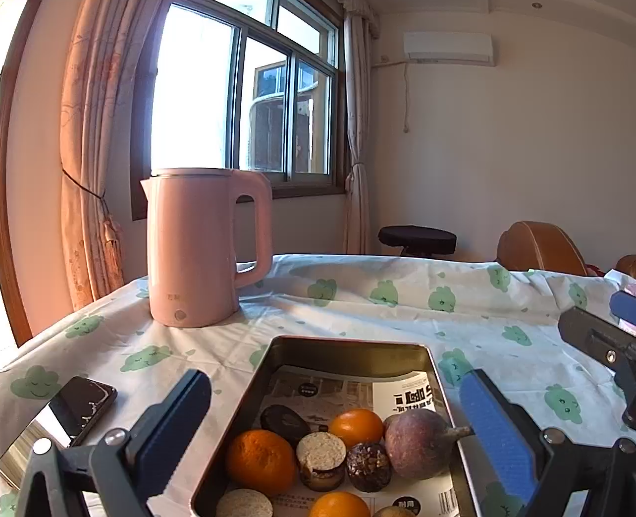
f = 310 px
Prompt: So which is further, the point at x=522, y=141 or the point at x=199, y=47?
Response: the point at x=522, y=141

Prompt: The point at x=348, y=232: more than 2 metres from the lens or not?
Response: yes

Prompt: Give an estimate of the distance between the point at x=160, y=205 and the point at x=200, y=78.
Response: 1.222 metres

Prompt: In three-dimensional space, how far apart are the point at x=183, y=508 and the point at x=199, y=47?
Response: 1.631 metres

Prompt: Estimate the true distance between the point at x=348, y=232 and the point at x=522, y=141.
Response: 1.711 metres

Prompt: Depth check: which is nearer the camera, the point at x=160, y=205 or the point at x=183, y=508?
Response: the point at x=183, y=508

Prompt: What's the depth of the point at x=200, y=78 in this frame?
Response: 1.194 metres

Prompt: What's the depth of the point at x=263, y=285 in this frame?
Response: 0.488 metres

